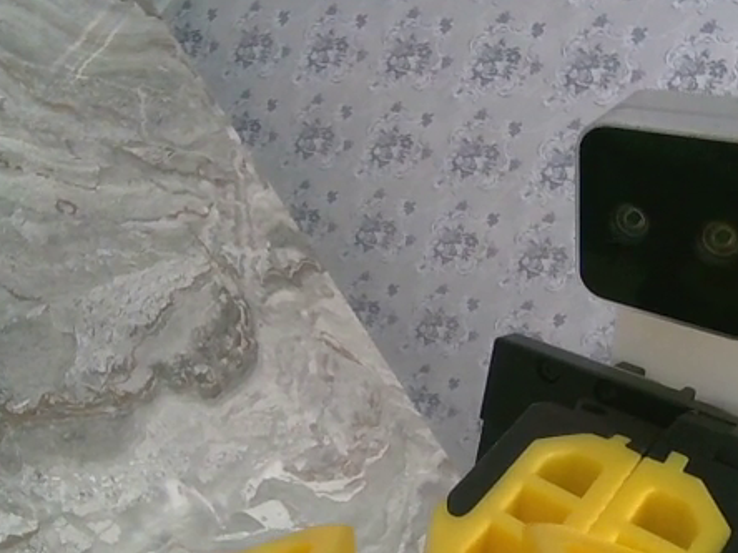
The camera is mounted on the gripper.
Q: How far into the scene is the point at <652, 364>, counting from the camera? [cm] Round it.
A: 15 cm or so.
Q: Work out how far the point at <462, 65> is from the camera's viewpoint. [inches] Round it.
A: Maybe 24 in.
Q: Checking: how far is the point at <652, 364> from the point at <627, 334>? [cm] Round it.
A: My estimate is 1 cm.
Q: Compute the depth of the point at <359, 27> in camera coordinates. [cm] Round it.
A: Approximately 65 cm.
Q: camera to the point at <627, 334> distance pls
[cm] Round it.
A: Close to 15 cm.
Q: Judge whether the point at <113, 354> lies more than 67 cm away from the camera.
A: No
